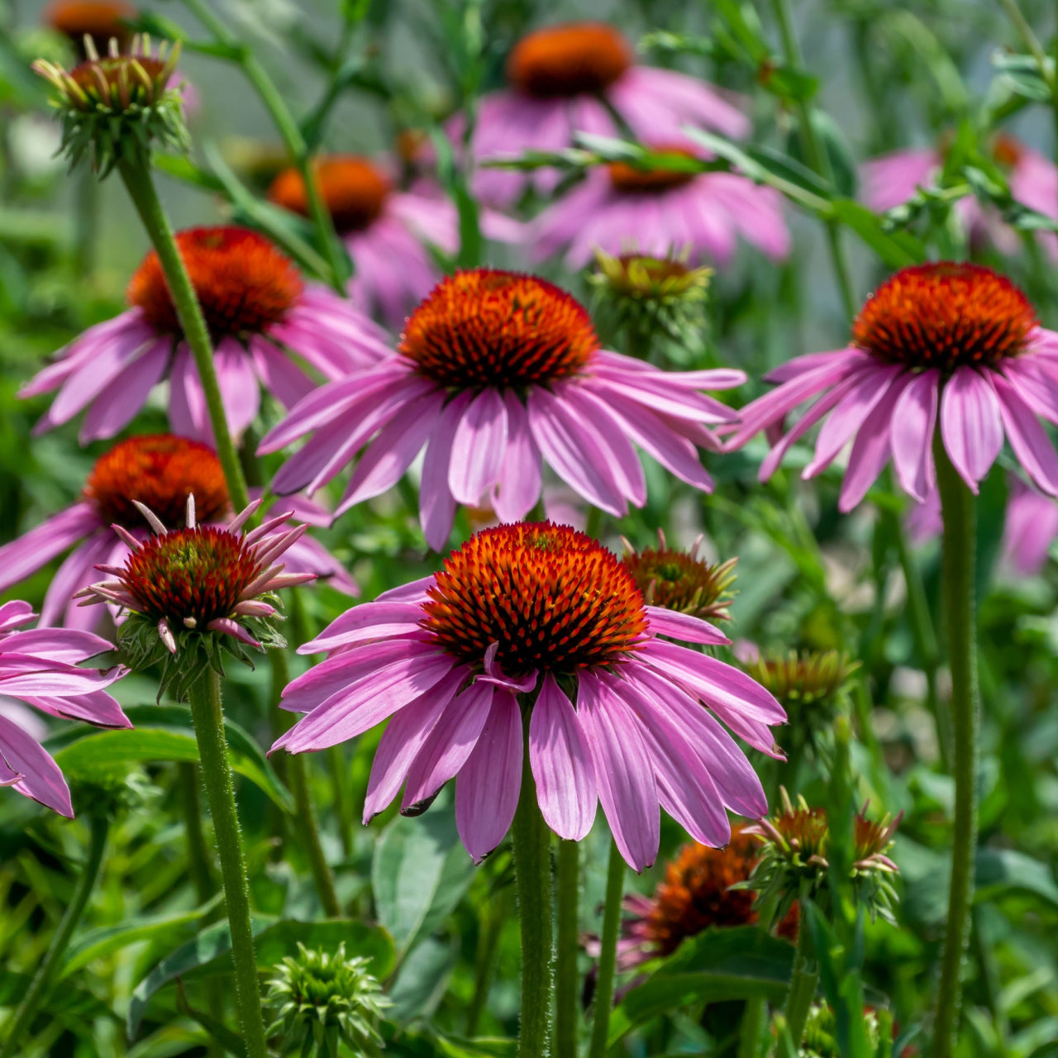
Input: Checking: how far is the hairy stem at x=963, y=736 from my camera right now? Measure in m.
Output: 0.425
Input: Checking: how far is the spot at x=123, y=78 from my camera right now? Measure in m.
Output: 0.431
Input: Checking: how far is the green stem at x=185, y=313 from my camera right now? Measure in m.
Output: 0.441
Input: Checking: how far is the spot at x=387, y=440 from my camera right now? Measure in m.
Output: 0.447
Input: Checking: how far is the spot at x=128, y=502 from my camera right now? Measure in m.
Output: 0.488
Input: Checking: how far is the spot at x=394, y=671 from my camera right now? Measure in m.
Output: 0.366
